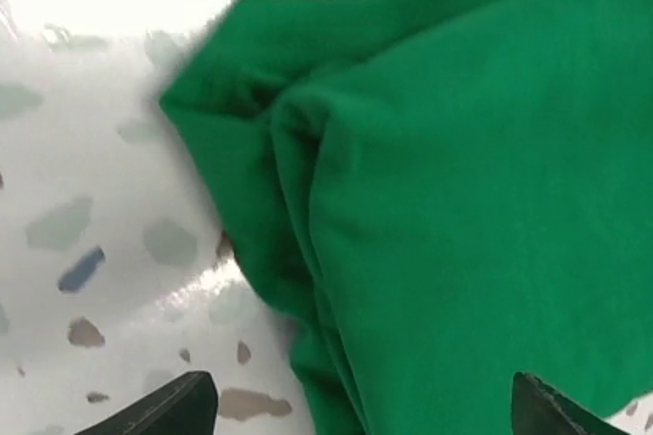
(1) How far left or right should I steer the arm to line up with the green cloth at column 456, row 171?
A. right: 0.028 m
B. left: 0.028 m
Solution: A. right: 0.028 m
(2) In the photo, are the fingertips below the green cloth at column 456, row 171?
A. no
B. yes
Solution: B. yes
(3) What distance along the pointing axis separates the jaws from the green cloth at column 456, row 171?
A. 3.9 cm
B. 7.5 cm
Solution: B. 7.5 cm
